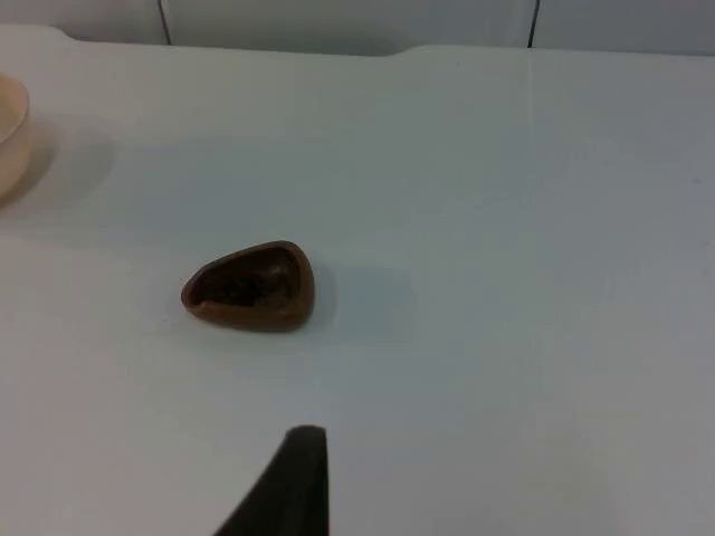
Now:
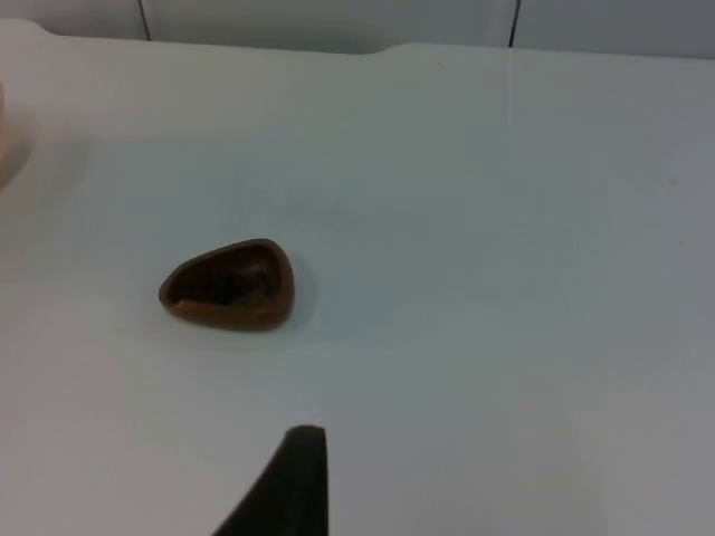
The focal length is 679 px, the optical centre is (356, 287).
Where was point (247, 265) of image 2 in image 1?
[267, 267]
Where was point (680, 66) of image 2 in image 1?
[699, 65]
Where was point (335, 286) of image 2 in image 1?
[355, 287]
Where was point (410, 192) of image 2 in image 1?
[428, 193]
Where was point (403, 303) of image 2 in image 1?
[422, 304]
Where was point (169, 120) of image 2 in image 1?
[189, 123]
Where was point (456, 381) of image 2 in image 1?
[476, 381]
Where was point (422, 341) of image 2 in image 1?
[442, 341]
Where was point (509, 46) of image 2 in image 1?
[528, 46]
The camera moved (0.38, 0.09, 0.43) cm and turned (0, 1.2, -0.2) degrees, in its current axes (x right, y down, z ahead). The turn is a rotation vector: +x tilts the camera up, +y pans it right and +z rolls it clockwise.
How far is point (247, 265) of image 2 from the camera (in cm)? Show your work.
Same point in image 1: (267, 267)
Lens distortion: small
Corrected for the turn = (267, 267) rotated by (0, -1.2, 0.2) degrees = (253, 267)
Disparity in x = 253 - 247 = 6 px, too small to triangulate
Estimated depth ≈ 50.6 cm
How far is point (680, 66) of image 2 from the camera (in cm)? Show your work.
Same point in image 1: (699, 65)
Lens distortion: small
Corrected for the turn = (699, 65) rotated by (0, -1.2, 0.2) degrees = (682, 68)
Disparity in x = 682 - 680 = 2 px, too small to triangulate
Estimated depth ≈ 71.6 cm
